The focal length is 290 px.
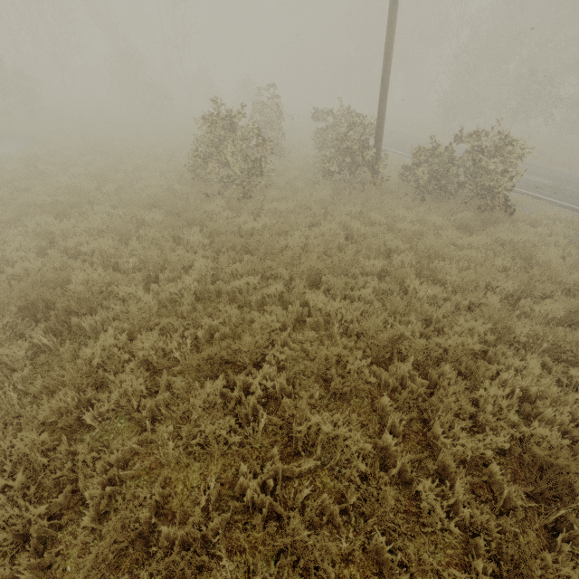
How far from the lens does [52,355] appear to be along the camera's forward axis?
4562 millimetres

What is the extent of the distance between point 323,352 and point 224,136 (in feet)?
25.0

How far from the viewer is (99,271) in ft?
17.8

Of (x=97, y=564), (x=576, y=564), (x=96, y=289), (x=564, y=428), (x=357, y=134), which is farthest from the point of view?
(x=357, y=134)

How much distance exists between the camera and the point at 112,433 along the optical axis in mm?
3668

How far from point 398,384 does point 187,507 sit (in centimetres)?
313

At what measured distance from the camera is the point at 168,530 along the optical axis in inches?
106

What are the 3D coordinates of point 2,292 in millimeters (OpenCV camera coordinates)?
(-4934, 54, 4973)

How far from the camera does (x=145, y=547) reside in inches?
111

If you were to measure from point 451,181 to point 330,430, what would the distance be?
10.5 m

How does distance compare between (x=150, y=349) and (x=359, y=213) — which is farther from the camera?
(x=359, y=213)

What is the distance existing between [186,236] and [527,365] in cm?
751

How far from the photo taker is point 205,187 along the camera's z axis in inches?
391

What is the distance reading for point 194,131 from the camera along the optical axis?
63.2 feet

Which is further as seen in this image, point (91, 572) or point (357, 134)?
point (357, 134)

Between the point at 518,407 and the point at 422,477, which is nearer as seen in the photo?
the point at 422,477

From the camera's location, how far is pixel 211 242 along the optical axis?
760 centimetres

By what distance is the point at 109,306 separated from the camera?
17.3ft

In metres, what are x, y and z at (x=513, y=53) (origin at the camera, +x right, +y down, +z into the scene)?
(16.38, -17.24, 21.17)

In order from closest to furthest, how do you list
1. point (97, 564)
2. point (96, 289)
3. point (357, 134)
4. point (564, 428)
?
point (97, 564)
point (564, 428)
point (96, 289)
point (357, 134)

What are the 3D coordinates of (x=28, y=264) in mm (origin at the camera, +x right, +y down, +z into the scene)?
(-5075, -484, 5629)

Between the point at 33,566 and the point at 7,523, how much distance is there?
1.57 feet
